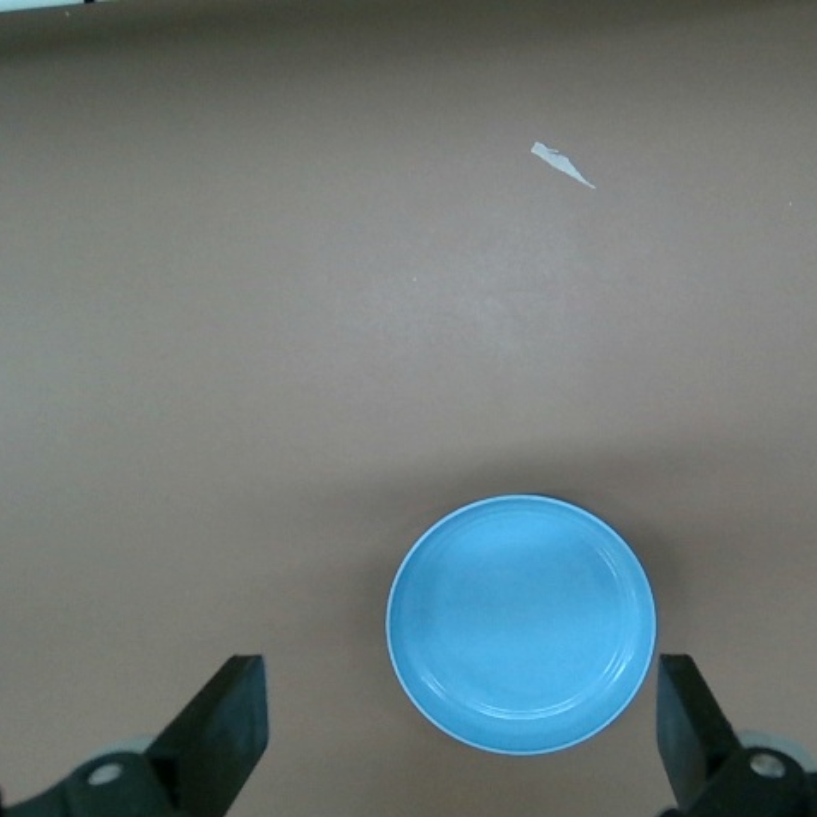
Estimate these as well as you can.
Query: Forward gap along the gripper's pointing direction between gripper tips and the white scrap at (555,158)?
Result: 33.6 cm
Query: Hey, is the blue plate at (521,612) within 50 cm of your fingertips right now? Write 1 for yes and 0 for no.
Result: 1
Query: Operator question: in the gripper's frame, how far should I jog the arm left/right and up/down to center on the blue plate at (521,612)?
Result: right: 2.2 cm, down: 11.4 cm
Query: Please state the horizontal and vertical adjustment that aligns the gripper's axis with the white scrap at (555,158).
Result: right: 4.6 cm, up: 22.2 cm
